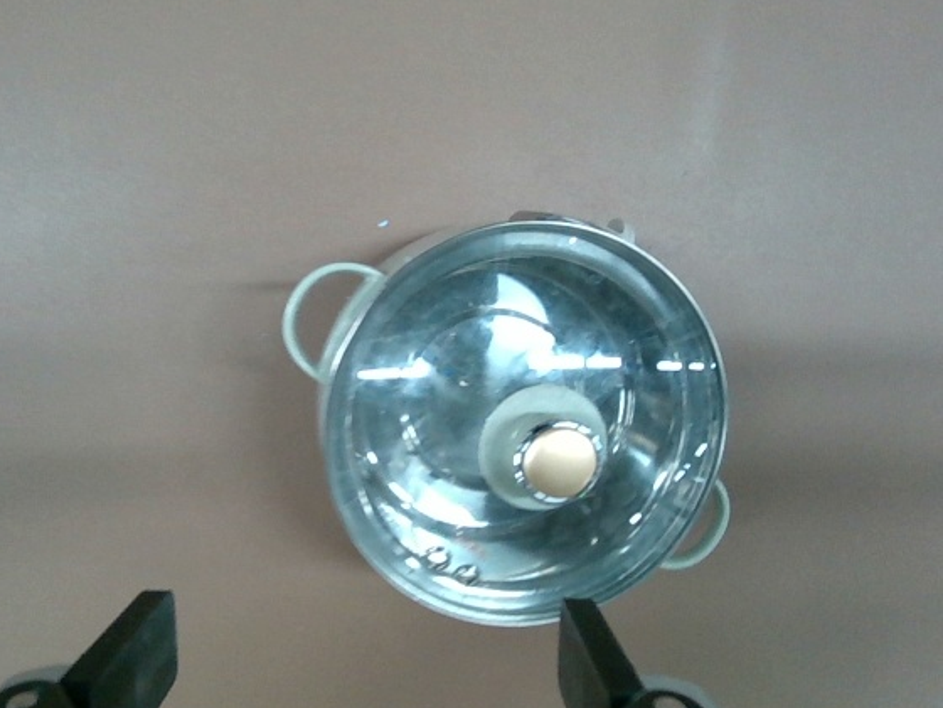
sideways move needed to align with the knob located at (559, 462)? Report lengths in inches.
It's 3.3 inches right.
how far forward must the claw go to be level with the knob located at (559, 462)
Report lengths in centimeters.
About 16.1 centimeters.
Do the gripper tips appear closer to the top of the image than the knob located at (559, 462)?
No.
